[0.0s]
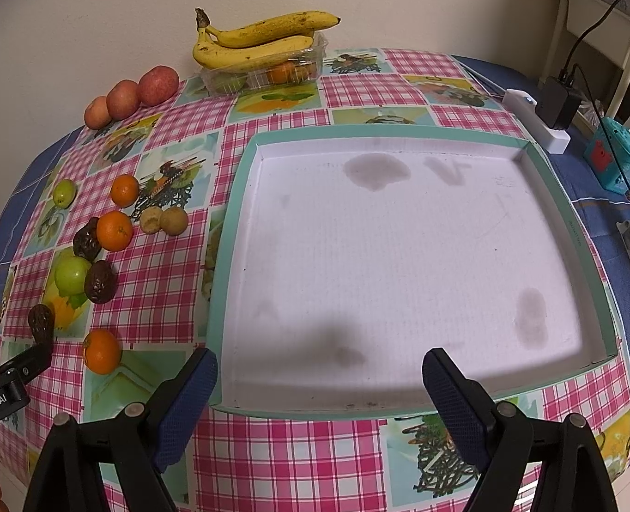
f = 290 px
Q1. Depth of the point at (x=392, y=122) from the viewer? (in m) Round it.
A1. The distance between the camera and the point at (x=392, y=122) comes out to 0.28 m.

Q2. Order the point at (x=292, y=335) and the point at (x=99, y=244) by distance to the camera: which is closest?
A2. Of the point at (x=99, y=244) and the point at (x=292, y=335), the one nearer the lens is the point at (x=292, y=335).

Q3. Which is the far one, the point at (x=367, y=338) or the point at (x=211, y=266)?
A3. Out of the point at (x=367, y=338) and the point at (x=211, y=266), the one further from the camera is the point at (x=211, y=266).

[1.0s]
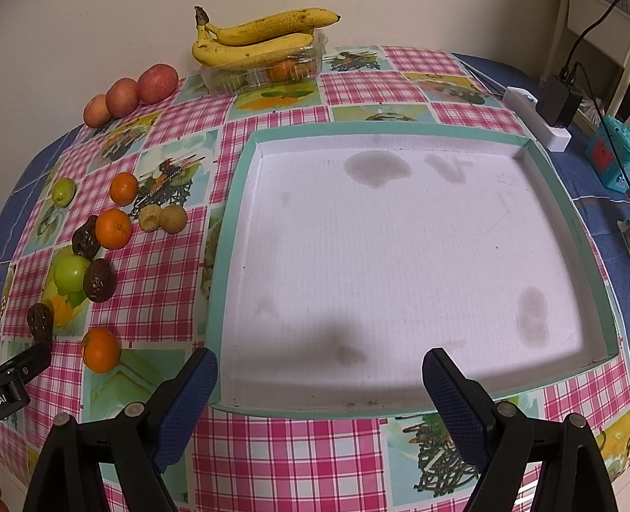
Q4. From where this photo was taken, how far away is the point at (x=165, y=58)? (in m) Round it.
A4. The range from the camera to the point at (x=165, y=58) is 0.41 m.

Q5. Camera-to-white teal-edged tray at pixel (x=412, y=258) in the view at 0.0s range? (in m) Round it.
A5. The white teal-edged tray at pixel (x=412, y=258) in the view at 0.0s has a depth from the camera of 0.20 m.

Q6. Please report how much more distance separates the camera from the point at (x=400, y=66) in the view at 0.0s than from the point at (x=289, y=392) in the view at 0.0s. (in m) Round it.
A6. Behind the point at (x=289, y=392) in the view at 0.0s, at a greater camera distance, sits the point at (x=400, y=66) in the view at 0.0s, by 0.22 m.

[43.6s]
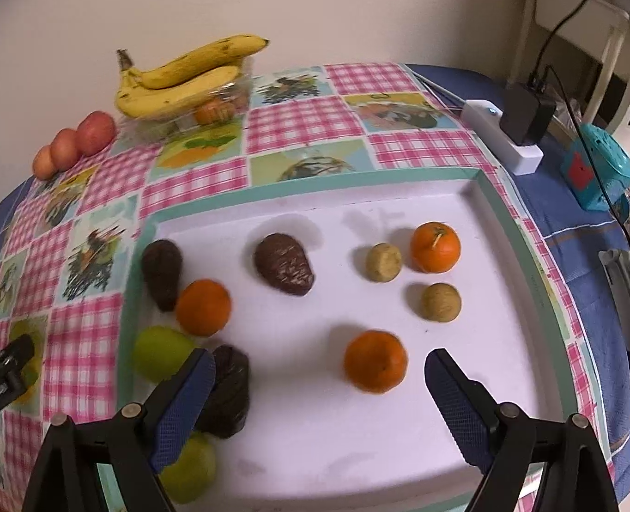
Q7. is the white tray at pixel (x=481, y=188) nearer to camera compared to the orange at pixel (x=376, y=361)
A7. No.

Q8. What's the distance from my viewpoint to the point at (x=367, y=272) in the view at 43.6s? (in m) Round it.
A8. The distance between the lens and the point at (x=367, y=272) in the view at 43.6s is 0.20 m.

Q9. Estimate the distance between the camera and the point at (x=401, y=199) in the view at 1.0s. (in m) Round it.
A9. Measured from the camera, the point at (x=401, y=199) in the view at 1.0s is 0.23 m away.

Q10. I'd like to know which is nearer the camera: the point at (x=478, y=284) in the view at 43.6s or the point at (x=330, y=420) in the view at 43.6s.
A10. Between the point at (x=478, y=284) in the view at 43.6s and the point at (x=330, y=420) in the view at 43.6s, the one that comes first in depth is the point at (x=330, y=420) in the view at 43.6s.

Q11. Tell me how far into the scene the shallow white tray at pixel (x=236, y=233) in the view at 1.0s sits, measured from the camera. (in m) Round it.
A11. The shallow white tray at pixel (x=236, y=233) in the view at 1.0s sits 0.21 m from the camera.

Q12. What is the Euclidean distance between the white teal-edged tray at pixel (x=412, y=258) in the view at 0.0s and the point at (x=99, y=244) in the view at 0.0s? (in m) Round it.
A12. A string stretched from the white teal-edged tray at pixel (x=412, y=258) in the view at 0.0s to the point at (x=99, y=244) in the view at 0.0s would measure 0.28 m.

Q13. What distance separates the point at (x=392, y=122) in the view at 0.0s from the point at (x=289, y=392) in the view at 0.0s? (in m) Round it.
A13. The point at (x=392, y=122) in the view at 0.0s and the point at (x=289, y=392) in the view at 0.0s are 0.28 m apart.

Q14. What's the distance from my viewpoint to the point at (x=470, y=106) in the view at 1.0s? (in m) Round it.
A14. Relative to the camera, the point at (x=470, y=106) in the view at 1.0s sits at a depth of 0.29 m.

